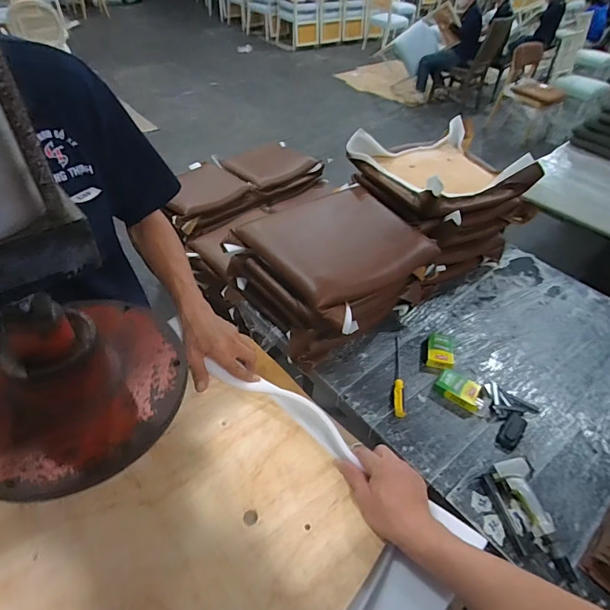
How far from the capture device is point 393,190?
1316mm

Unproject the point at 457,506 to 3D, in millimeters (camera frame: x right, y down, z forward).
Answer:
(356, 471, 933)

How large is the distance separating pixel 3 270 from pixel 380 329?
119.9 centimetres

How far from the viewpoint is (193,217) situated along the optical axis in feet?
6.823

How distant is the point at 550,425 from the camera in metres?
1.077

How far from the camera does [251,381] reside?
0.676m

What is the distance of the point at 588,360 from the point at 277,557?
1170mm

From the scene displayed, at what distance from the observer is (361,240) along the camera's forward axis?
1.338 meters

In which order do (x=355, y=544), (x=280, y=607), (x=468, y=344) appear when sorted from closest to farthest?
1. (x=280, y=607)
2. (x=355, y=544)
3. (x=468, y=344)

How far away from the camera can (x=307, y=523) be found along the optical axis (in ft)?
1.703

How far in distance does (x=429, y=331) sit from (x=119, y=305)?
1.135 meters

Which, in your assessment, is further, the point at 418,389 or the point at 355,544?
the point at 418,389

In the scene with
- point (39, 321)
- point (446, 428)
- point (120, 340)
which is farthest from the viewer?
point (446, 428)

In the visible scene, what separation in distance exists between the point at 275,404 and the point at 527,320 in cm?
105.9

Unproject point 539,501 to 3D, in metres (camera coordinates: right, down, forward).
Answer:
(0.537, 0.450, 0.915)

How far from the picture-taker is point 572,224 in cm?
238.4

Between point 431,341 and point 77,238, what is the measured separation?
3.851ft

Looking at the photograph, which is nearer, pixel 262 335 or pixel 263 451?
pixel 263 451

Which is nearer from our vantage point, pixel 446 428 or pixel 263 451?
pixel 263 451

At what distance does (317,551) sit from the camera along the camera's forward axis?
49.7 cm

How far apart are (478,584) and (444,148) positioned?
1.457 m

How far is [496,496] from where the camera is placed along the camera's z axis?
93.8 cm

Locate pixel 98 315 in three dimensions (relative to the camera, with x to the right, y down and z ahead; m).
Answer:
(-0.155, 0.008, 0.299)
